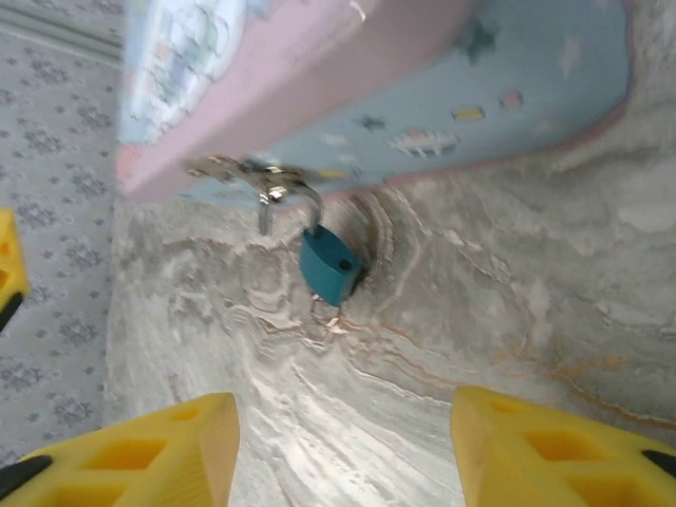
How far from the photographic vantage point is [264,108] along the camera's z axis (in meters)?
0.081

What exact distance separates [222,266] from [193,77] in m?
0.181

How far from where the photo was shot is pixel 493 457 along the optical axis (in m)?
0.072

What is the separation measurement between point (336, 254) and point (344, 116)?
0.072 meters

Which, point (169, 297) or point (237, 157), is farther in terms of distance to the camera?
point (169, 297)

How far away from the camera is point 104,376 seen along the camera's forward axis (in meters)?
0.638

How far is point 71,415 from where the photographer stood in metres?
0.606

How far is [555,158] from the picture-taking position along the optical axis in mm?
104

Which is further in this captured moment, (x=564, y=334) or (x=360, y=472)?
(x=360, y=472)

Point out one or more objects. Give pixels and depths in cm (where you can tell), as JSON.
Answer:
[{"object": "thin silver ring", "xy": [324, 312]}, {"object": "small teal padlock", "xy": [329, 264], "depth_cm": 14.8}, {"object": "light-blue cartoon tin", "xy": [445, 96], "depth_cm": 7.7}]

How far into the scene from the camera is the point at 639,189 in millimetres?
89

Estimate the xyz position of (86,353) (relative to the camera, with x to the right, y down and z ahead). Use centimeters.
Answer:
(-38.9, 15.2, 62.7)

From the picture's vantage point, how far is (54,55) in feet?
2.144

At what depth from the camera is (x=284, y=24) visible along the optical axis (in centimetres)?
6.7

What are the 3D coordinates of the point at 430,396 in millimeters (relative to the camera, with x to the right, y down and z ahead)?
(29, 45, 130)

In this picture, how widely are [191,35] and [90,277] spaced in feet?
2.139

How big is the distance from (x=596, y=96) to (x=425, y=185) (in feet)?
0.192

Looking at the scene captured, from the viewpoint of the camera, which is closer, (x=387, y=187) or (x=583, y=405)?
(x=583, y=405)
